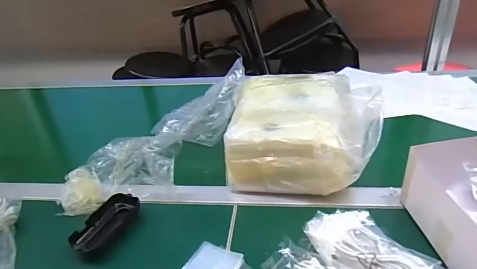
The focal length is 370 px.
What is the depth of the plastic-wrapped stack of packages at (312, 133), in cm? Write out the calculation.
Edges: (224, 133), (381, 133)
Real size ≈ 26.6 cm
Apparent size = 381 - 224 = 157 px
Depth = focal length × real size / apparent size = 370 × 26.6 / 157 = 62.7 cm
